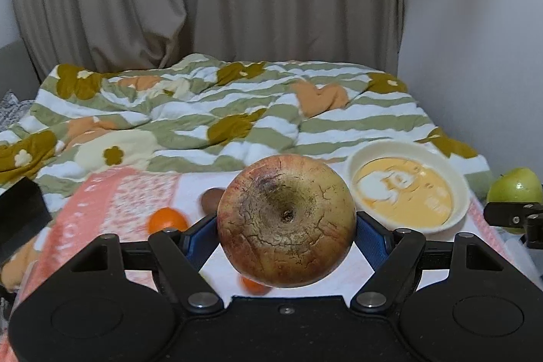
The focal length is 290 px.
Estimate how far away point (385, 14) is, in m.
1.32
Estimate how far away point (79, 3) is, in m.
1.00
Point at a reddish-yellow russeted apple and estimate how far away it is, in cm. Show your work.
Pixel: (287, 215)
Edge pixels: (217, 225), (355, 216)
Size in pixels = √((355 - 217)² + (225 - 216)²) = 138 px
Physical size ≈ 6.4 cm
Distance = focal length × physical size / size in pixels = 290 × 6.4 / 138 = 13.4 cm
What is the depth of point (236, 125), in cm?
85.5
